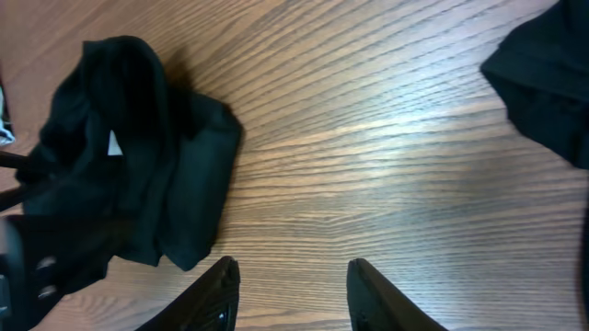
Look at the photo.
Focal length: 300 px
### What forward distance along the gripper's pointing direction separates the fingertips from the black cloth at pixel [160, 184] in centimetres? Digits only.
17.9

### Left or right: where is the black cloth at pixel [160, 184] relative to the jaws?
left

